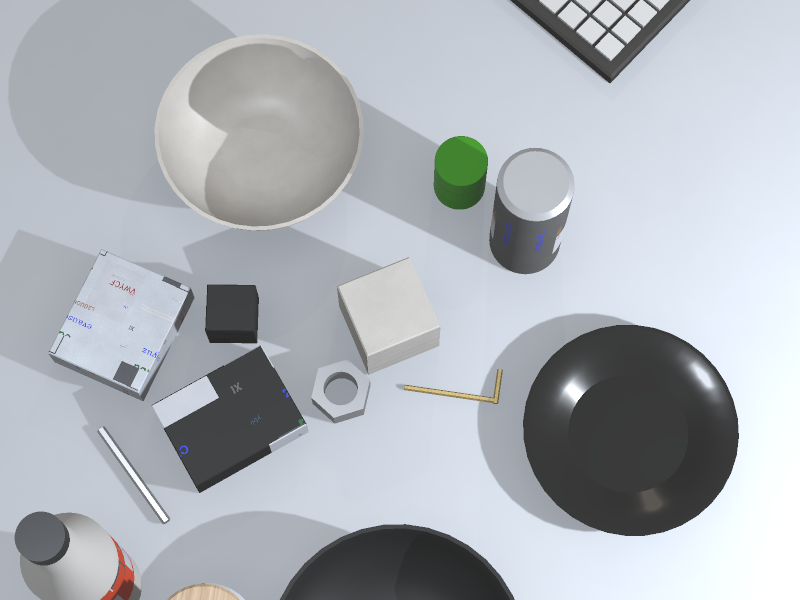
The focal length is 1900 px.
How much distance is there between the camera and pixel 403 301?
1351mm

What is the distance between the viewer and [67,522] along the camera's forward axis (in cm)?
119.5

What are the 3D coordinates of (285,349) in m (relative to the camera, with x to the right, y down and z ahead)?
(-0.084, 0.036, 1.399)

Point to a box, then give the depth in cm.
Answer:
(230,418), 135.7 cm

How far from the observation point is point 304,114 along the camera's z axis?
1444mm

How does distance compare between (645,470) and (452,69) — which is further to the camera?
(452,69)

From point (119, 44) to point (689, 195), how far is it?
45.2 cm

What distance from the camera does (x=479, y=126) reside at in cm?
144.7

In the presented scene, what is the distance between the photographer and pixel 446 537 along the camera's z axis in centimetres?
131.1

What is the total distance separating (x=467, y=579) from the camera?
1.330 meters

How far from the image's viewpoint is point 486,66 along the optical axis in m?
1.461

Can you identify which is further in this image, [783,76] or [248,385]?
[783,76]

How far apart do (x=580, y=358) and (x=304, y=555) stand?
0.245 meters

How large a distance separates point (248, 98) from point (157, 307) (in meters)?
0.183

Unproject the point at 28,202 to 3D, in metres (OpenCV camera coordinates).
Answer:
(-0.280, -0.074, 1.431)

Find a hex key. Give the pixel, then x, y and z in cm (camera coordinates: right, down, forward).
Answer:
(462, 395), at (4.6, 7.0, 138.6)

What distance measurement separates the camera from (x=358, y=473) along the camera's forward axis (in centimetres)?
137.4

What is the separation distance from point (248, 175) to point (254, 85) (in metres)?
0.070
